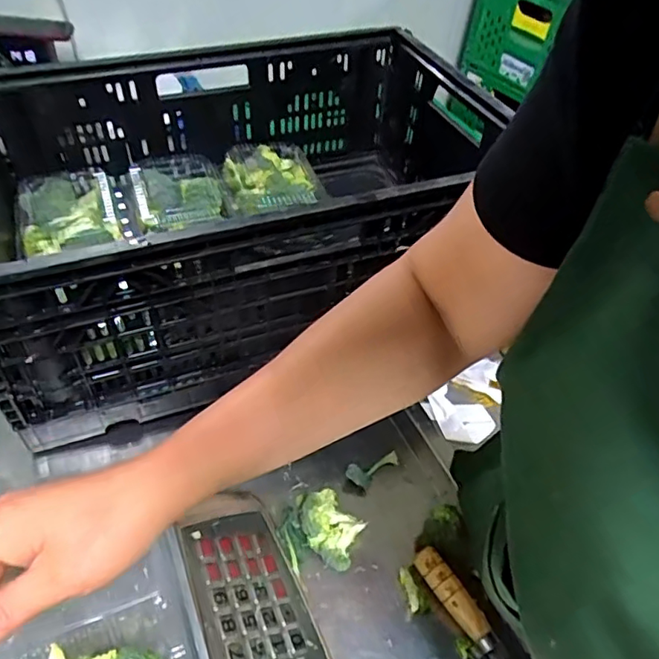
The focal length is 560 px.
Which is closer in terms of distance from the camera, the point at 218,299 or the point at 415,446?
the point at 218,299

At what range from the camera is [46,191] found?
2.325ft

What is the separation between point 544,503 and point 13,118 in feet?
2.437

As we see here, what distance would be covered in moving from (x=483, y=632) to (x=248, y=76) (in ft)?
2.405

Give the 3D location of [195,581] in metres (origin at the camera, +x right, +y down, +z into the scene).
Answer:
(-0.106, 0.197, 0.437)

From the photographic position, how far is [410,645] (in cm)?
49.4

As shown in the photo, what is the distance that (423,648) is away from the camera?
0.494 meters

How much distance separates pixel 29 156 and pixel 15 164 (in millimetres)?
21

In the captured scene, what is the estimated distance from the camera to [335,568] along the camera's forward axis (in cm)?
51.9

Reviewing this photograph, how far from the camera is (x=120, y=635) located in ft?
1.197

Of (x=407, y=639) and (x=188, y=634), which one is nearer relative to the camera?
(x=188, y=634)

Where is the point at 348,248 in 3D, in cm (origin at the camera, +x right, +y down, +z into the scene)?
(1.8, -8.0, 55.0)

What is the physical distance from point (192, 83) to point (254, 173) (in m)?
0.147

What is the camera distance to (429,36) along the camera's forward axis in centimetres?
147.7

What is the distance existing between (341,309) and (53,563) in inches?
8.82

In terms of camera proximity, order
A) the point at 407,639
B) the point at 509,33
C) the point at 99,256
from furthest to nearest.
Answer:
the point at 509,33
the point at 407,639
the point at 99,256

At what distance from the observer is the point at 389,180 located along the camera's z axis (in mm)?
935

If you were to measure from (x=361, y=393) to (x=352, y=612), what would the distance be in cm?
26.4

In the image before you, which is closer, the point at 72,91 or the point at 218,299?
the point at 218,299

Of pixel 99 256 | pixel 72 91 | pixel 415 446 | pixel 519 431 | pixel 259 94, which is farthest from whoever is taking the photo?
pixel 259 94

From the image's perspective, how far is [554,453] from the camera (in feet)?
0.800

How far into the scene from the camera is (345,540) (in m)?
0.530

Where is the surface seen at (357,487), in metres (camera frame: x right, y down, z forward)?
(0.029, 0.166, 0.590)
